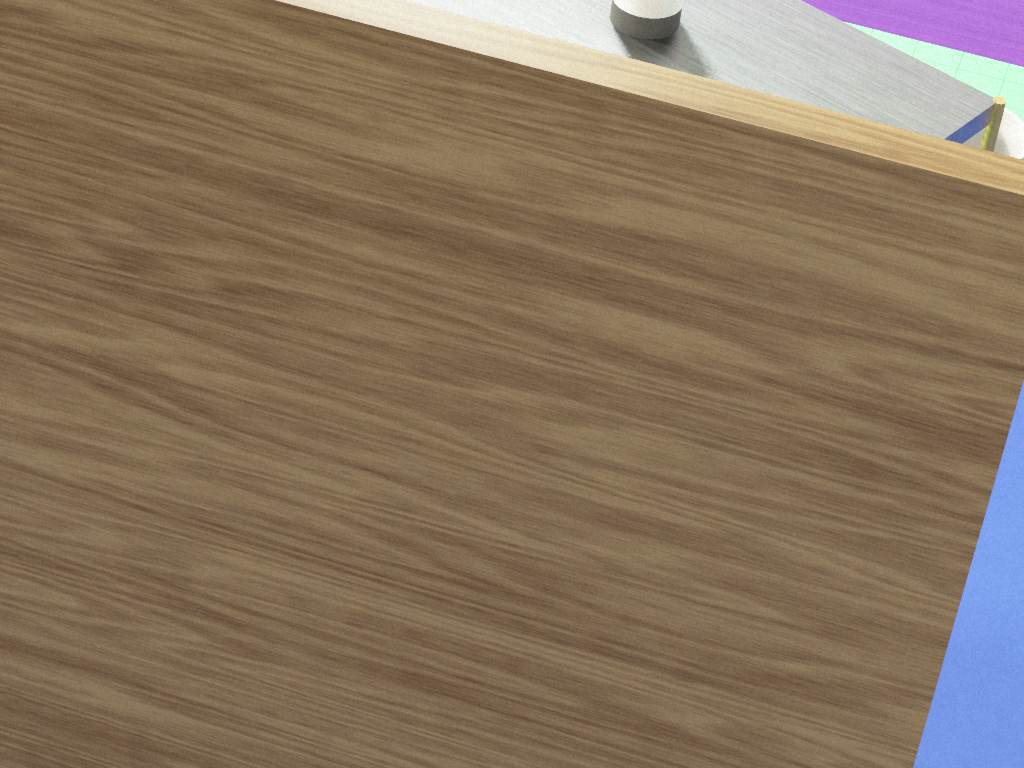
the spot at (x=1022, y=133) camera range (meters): 1.80
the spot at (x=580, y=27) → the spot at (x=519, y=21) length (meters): 0.04
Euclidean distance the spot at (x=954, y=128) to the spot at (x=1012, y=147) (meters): 0.20
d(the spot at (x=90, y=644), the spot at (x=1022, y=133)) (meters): 0.88
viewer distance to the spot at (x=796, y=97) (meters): 1.63
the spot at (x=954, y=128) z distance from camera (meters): 1.62
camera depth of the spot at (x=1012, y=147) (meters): 1.81
